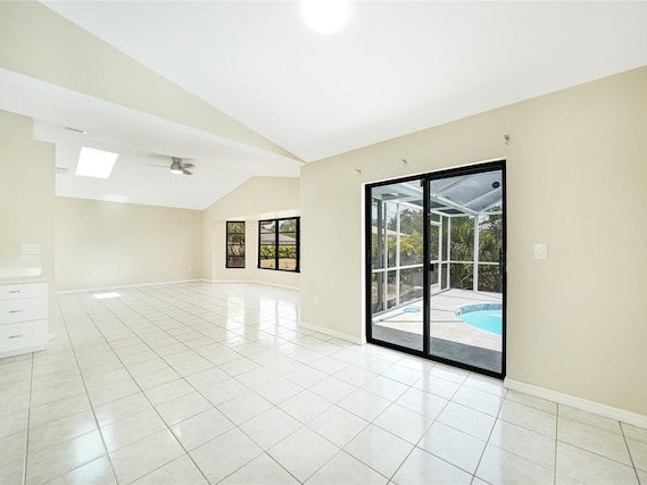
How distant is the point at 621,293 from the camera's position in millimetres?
2006

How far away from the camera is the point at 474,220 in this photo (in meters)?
3.17

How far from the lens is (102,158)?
223 inches

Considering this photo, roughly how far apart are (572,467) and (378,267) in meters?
2.62

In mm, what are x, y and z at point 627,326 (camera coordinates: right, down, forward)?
(2156, 599, 1990)

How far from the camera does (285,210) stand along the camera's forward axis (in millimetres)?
7013

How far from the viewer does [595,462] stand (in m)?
1.64

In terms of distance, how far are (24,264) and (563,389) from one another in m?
4.08

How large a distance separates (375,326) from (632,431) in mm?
2520

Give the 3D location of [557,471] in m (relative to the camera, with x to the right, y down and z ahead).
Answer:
(1.31, 1.29, 1.57)

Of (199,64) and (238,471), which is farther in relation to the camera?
(199,64)

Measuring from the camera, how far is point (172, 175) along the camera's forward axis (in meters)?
6.67

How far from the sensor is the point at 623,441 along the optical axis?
181 centimetres

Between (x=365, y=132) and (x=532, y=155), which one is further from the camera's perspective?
(x=365, y=132)

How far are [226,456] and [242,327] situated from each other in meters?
2.68

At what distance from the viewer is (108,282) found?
769cm

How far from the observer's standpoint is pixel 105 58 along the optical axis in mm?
2343

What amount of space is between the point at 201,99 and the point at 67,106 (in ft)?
3.72

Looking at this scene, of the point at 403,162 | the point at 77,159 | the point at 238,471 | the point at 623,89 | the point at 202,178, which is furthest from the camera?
the point at 202,178

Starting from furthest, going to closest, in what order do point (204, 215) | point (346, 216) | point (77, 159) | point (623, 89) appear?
point (204, 215)
point (77, 159)
point (346, 216)
point (623, 89)

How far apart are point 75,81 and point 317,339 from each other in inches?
140

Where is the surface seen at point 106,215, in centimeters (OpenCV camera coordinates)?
(-590, -74, 757)

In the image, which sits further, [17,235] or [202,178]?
[202,178]
